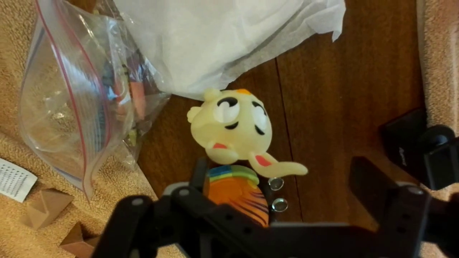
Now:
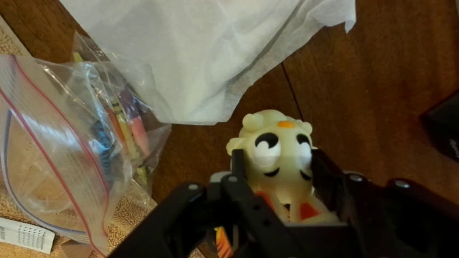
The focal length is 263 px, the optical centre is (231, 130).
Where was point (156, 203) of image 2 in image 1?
[139, 168]
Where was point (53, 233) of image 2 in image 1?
[35, 178]
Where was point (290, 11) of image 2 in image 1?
[291, 14]
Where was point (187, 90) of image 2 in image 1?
[191, 65]
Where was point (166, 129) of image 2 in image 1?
[165, 96]
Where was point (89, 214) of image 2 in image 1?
[90, 151]
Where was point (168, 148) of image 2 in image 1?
[161, 116]
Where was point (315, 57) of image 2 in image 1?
[304, 59]
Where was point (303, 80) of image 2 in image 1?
[290, 77]
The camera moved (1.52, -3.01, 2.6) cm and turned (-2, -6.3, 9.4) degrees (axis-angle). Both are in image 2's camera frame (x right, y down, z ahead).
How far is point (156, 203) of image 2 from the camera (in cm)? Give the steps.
Match in image 1: (139, 168)
Lens distortion: small
Without the rotation = (139, 168) rotated by (2, 6.3, -9.4) degrees = (177, 169)
Parallax in y = 169 − 203 = -34 px
Pixels from centre = 169 − 130 = 39 px
Depth = (focal length × move down − pixels from centre × move ahead) ÷ parallax = (263 × (-3.01) − 39 × 2.6) ÷ (-34) = (-791.63 − 101.4) ÷ (-34) = -893.03 ÷ (-34) = 26.3 cm
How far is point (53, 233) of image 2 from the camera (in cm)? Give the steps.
Match in image 1: (35, 178)
Lens distortion: small
Without the rotation = (35, 178) rotated by (2, 6.3, -9.4) degrees = (86, 192)
Parallax in y = 192 − 233 = -41 px
Pixels from centre = 192 − 130 = 62 px
Depth = (focal length × move down − pixels from centre × move ahead) ÷ parallax = (263 × (-3.01) − 62 × 2.6) ÷ (-41) = (-791.63 − 161.2) ÷ (-41) = -952.83 ÷ (-41) = 23.2 cm
